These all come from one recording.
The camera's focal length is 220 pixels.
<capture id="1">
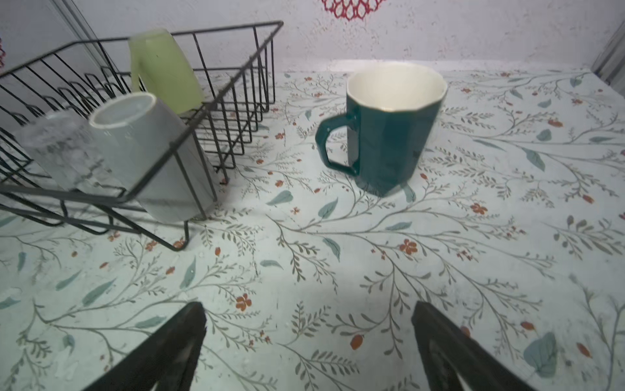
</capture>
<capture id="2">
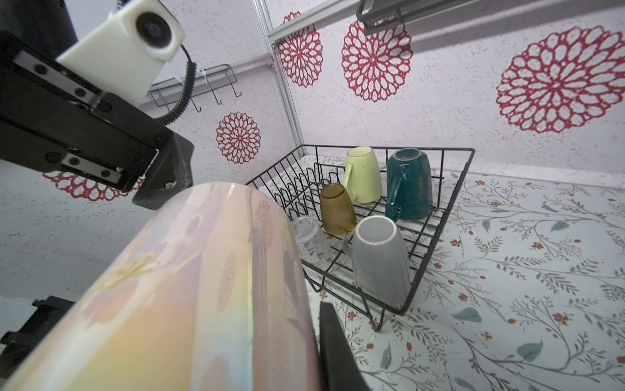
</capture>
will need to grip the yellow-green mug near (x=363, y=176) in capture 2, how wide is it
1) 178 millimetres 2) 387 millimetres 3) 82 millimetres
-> 3) 82 millimetres
